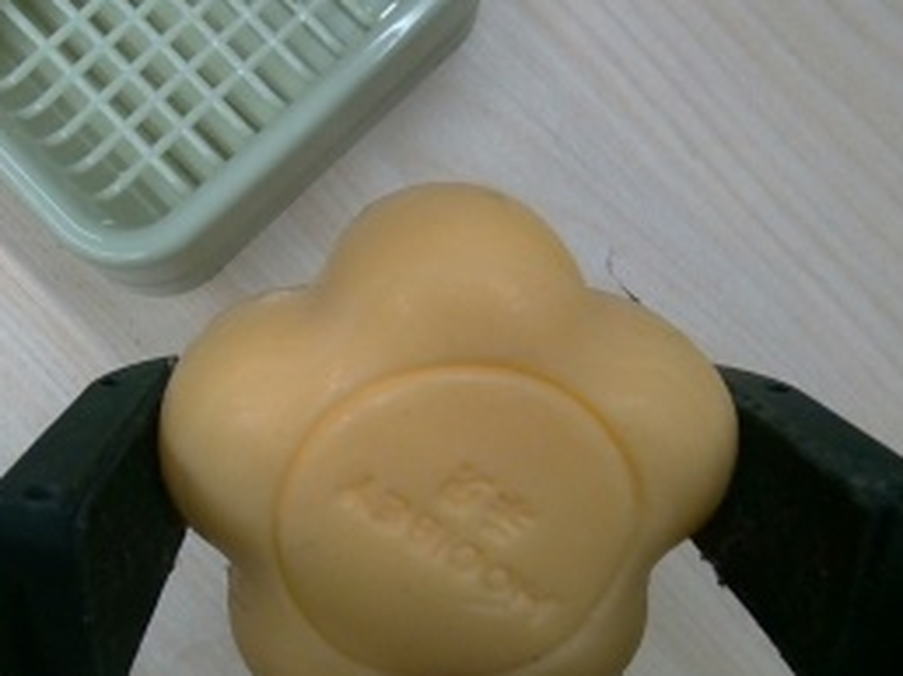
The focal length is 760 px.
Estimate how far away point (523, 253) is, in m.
0.073
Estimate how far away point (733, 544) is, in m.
0.087
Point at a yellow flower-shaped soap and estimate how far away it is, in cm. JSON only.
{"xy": [446, 425], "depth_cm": 7.0}
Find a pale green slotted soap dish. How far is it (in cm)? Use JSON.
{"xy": [159, 75], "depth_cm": 18.3}
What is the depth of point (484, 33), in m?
0.197
